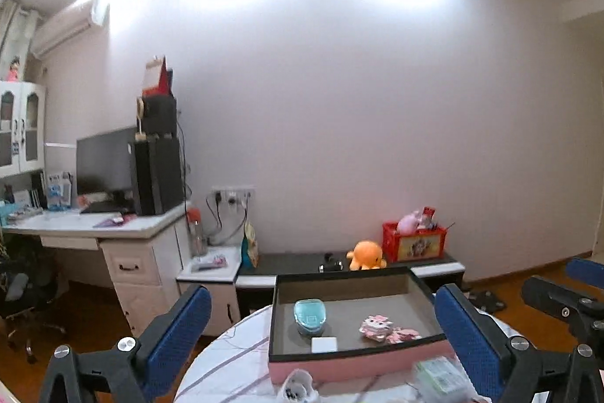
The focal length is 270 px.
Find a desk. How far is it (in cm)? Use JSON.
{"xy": [107, 226], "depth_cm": 95.3}
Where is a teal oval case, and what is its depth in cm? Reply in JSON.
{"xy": [309, 316], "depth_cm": 42.3}
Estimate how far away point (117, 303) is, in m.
1.489
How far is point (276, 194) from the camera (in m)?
1.476
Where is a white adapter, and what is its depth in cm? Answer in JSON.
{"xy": [324, 343], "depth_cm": 36.9}
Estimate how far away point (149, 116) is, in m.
1.052
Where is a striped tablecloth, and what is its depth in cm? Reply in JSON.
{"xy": [239, 401], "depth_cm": 27.2}
